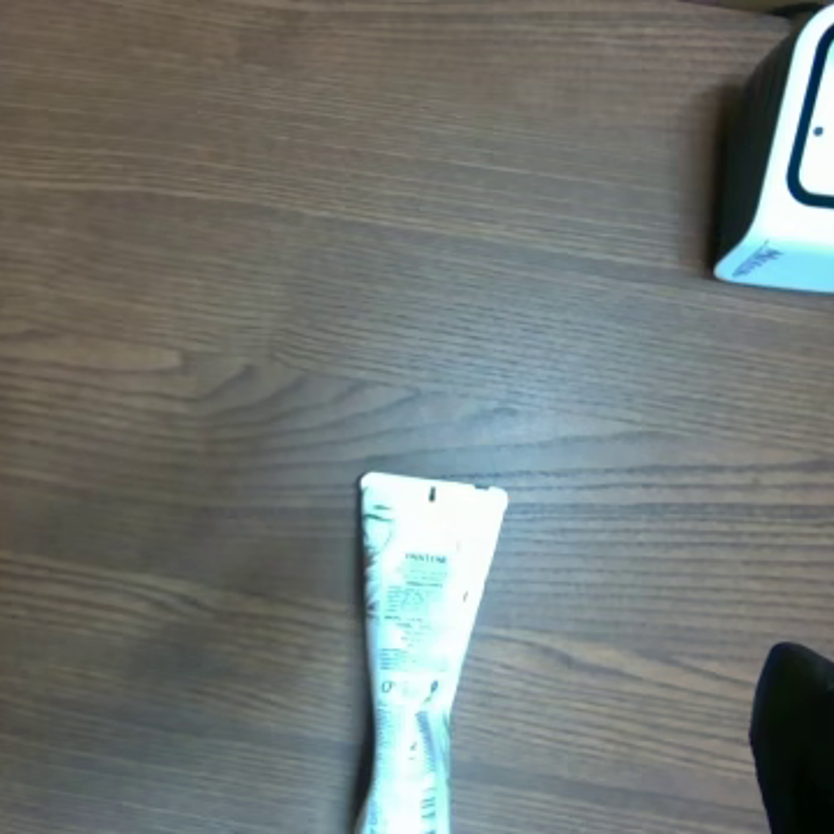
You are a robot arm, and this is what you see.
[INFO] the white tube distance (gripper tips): 30.1 cm
